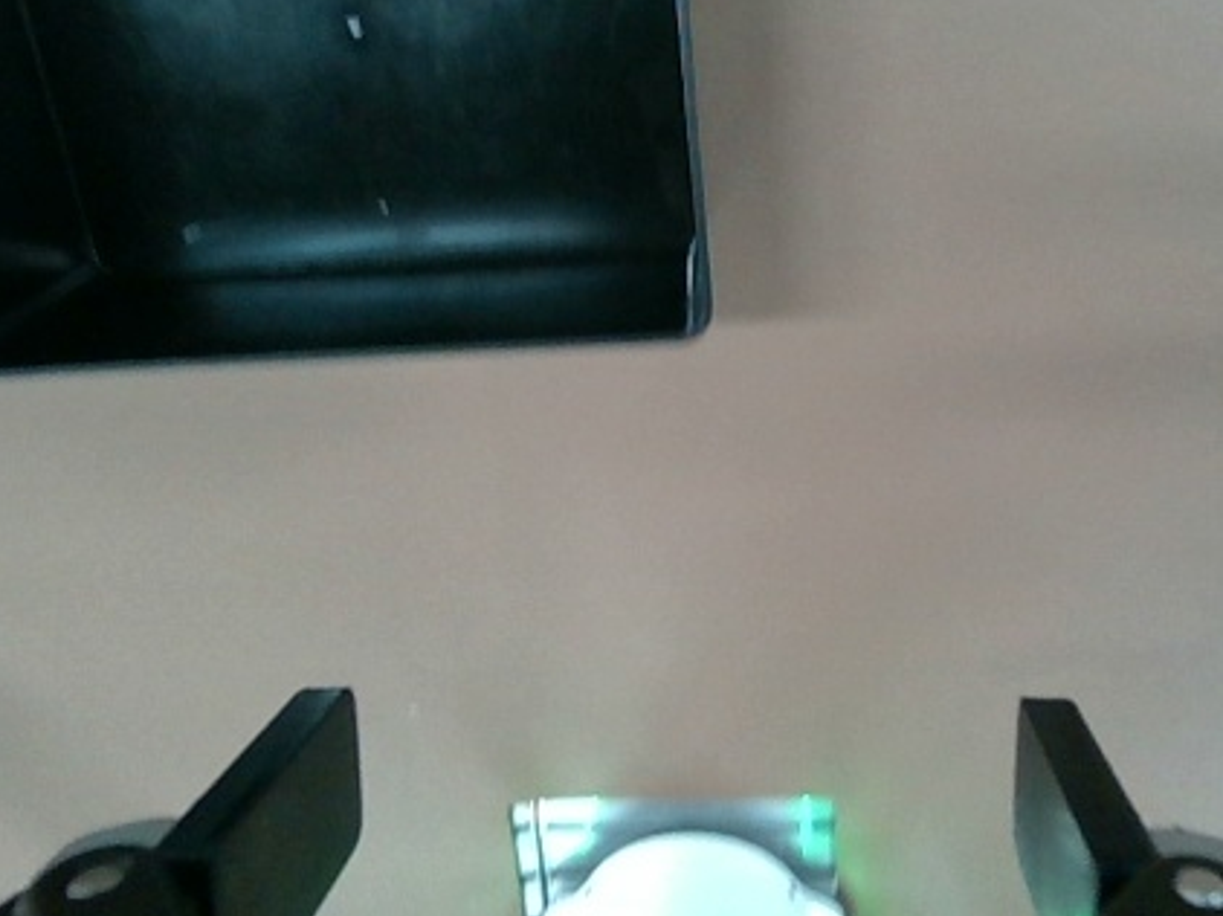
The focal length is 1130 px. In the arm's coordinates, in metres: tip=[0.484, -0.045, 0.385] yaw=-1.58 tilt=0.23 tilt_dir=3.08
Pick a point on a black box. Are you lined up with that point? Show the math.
Black box: pixel (334, 24)
Spot straight below the gripper: (748, 161)
Error right in the picture ≈ -0.189 m
Error up in the picture ≈ 0.066 m
Picture right, in the arm's axes = (cos(yaw), sin(yaw)) = (cos(-1.58), sin(-1.58)) = (-0.009, -1.000)
Picture up, in the arm's axes = (-sin(yaw), cos(yaw)) = (1.000, -0.009)
Move = error right × picture right + error up × picture up = -0.189 × (-0.009, -1.000) + 0.066 × (1.000, -0.009) = (0.068, 0.188) m
Goal = tip + move = (0.484, -0.045) + (0.068, 0.188) = (0.552, 0.143) m
Length of the move = √(0.068² + 0.188²) = 0.200 m
Lined up (within 0.02 m)? 0.200 ≥ 0.02, so no
